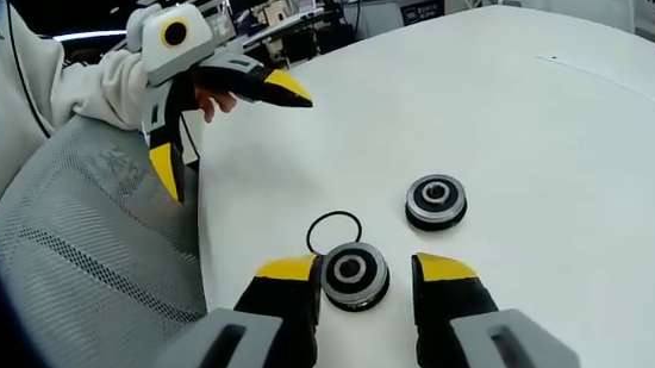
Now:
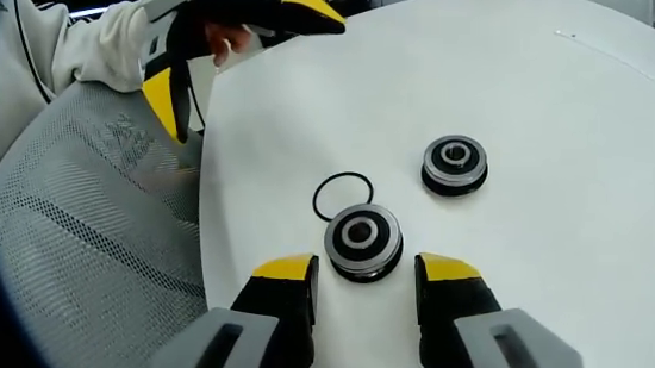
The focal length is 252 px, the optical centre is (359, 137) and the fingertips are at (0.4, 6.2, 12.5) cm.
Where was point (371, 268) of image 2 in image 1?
[361, 298]
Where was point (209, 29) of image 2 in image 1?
[198, 89]
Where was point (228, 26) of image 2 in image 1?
[216, 92]
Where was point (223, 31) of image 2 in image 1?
[211, 93]
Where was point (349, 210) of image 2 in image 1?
[340, 248]
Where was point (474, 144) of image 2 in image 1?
[453, 182]
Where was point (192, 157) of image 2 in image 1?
[188, 193]
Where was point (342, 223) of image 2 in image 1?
[334, 260]
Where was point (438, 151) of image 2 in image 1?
[420, 191]
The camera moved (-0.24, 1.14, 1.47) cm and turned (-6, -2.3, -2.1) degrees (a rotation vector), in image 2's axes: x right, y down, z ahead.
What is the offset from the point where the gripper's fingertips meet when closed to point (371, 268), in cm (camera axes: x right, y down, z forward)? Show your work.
Match in image 1: (361, 298)
Lens distortion: too large to triangulate
Estimated depth ≈ 11.0 cm
Right of the camera ≈ 0.5 cm
Down from the camera ≈ 6.3 cm
From the fingertips = (right, down, depth) − fingertips = (0.5, 6.3, 11.0) − (0.4, 6.2, 12.5) = (0.1, 0.1, -1.5) cm
Would closing now pinch that exact spot? yes
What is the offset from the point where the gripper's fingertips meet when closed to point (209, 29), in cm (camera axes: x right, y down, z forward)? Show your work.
Match in image 1: (198, 89)
Lens distortion: too large to triangulate
Estimated depth ≈ 18.8 cm
Right of the camera ≈ -14.0 cm
Down from the camera ≈ -10.1 cm
From the fingertips = (right, down, depth) − fingertips = (-14.0, -10.1, 18.8) − (0.4, 6.2, 12.5) = (-14.4, -16.3, 6.3) cm
Would closing now pinch that exact spot? no
